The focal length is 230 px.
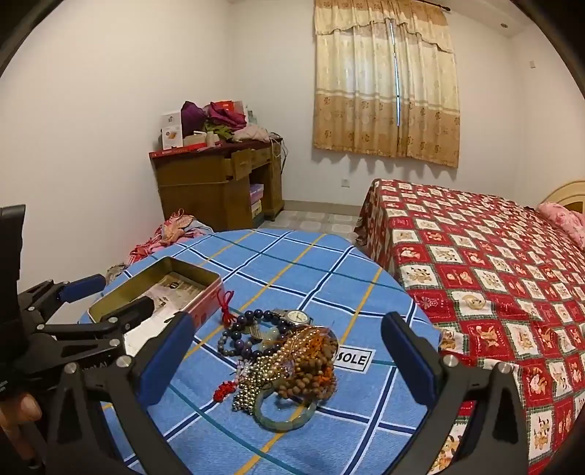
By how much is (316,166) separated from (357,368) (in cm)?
220.7

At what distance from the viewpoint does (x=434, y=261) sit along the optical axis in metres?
0.434

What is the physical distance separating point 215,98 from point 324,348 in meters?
2.308

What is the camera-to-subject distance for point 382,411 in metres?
0.166

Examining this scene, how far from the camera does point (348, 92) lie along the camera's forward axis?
1670 mm

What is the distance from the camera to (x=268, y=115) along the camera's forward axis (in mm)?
2016

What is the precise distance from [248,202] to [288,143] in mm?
998

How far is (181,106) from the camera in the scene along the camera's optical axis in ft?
4.478

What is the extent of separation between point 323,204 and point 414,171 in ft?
3.468

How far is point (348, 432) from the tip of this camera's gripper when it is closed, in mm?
152

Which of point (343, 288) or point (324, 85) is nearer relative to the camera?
point (343, 288)

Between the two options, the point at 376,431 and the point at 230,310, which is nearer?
the point at 376,431

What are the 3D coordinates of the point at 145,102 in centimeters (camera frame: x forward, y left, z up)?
(103.2, 93.3, 97.5)

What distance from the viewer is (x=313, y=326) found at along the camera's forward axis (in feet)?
0.945

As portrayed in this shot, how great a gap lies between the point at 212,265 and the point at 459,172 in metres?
2.465

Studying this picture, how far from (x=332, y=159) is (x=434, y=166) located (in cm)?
108.2

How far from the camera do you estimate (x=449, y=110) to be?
139.9 cm

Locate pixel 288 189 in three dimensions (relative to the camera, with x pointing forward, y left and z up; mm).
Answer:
(2392, -27, 657)

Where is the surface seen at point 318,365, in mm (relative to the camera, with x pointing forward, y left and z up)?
(203, -33, -118)

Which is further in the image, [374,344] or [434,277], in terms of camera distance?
[434,277]

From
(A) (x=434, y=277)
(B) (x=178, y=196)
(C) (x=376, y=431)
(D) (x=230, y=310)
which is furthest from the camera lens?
(B) (x=178, y=196)

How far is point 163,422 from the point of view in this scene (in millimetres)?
158

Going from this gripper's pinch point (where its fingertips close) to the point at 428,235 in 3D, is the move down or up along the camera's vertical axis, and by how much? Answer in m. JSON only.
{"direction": "up", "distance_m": 0.077}

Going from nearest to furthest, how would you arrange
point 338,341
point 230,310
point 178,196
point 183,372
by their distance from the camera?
point 183,372, point 338,341, point 230,310, point 178,196

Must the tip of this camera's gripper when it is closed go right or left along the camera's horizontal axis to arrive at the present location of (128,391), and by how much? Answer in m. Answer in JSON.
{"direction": "left", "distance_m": 0.050}

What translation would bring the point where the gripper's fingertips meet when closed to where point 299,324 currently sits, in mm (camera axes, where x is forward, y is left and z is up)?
(163, -18, -65)

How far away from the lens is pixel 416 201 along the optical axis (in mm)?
843
